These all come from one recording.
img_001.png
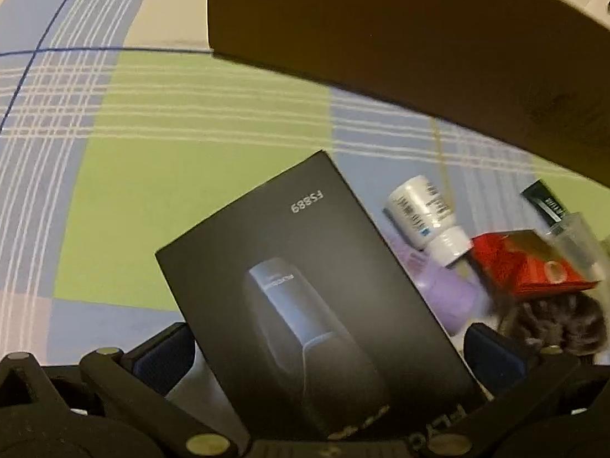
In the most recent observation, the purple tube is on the right.
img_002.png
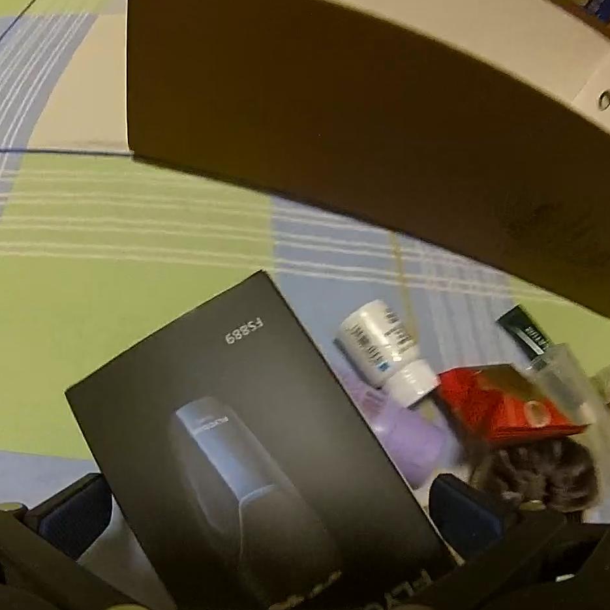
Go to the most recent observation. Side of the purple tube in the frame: right.
